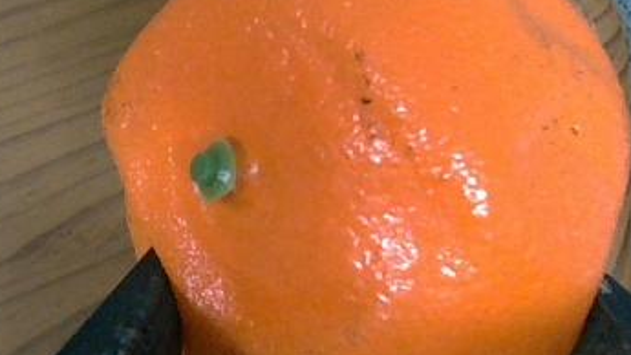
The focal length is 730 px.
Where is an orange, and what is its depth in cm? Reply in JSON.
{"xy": [397, 107], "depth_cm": 8.0}
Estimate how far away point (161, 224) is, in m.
0.091
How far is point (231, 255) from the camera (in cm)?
8.4
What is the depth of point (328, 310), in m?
0.079
